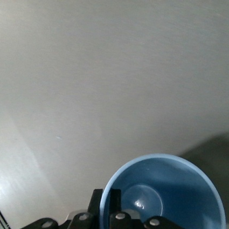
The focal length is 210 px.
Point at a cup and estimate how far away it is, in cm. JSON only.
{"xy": [162, 204], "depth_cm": 20.3}
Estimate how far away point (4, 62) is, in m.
0.358
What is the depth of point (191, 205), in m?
0.167
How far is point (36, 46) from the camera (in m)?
0.279
